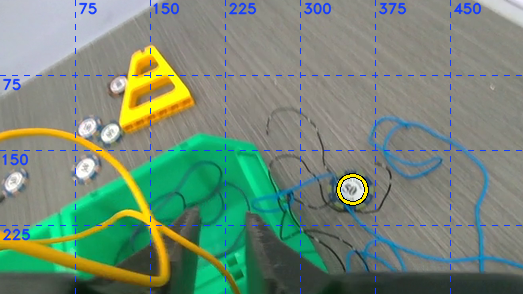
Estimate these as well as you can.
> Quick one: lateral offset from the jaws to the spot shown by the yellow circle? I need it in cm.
Close to 11.6 cm to the right.
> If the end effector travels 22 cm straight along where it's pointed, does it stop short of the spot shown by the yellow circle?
no
